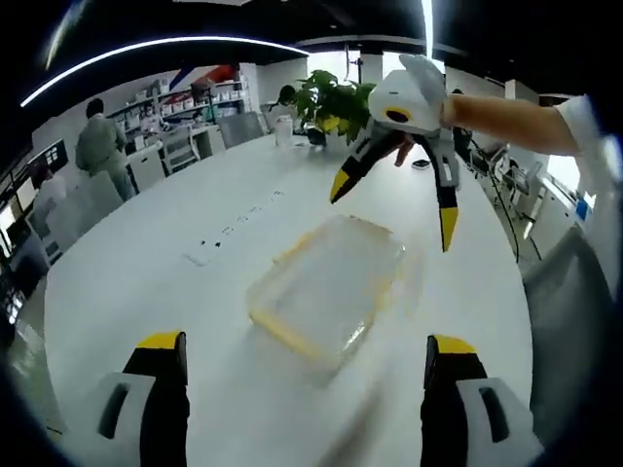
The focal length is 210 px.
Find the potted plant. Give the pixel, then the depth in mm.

column 331, row 96, 510 millimeters

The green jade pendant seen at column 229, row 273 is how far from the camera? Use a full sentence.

I don't see a green jade pendant.

